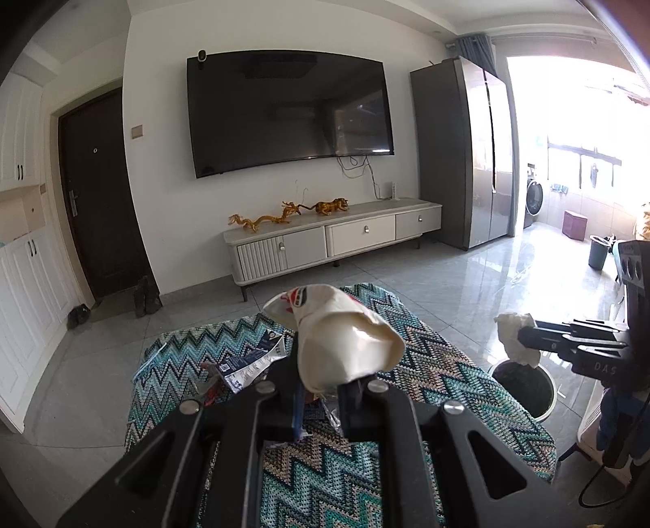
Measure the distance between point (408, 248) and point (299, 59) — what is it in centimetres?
181.9

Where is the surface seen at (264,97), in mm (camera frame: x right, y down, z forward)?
(-387, -1186, 1338)

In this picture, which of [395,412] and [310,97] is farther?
[310,97]

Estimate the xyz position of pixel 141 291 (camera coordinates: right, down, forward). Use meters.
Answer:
(-1.423, 0.136, 1.593)

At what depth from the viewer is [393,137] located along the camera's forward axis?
1933 millimetres

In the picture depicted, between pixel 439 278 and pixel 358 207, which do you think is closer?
pixel 439 278

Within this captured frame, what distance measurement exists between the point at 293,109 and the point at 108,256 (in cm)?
208.8

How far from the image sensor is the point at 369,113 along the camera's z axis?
1.688 metres

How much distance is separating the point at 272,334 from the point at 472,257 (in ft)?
6.531

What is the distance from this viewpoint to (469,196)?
175.2cm

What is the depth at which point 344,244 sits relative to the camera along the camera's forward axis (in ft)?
5.769

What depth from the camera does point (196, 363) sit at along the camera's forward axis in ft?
1.405

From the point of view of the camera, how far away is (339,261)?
198.4 centimetres

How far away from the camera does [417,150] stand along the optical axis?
2081 millimetres

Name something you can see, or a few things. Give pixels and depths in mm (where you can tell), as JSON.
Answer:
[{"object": "zigzag-patterned table", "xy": [427, 366], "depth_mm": 379}, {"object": "white-rimmed trash bin", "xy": [524, 385]}, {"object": "TV cabinet", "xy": [332, 239], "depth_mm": 1702}, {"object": "grey fridge", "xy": [463, 151], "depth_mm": 1638}]

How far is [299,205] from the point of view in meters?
1.725

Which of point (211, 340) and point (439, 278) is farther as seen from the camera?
point (439, 278)

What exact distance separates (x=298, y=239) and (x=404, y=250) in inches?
39.55
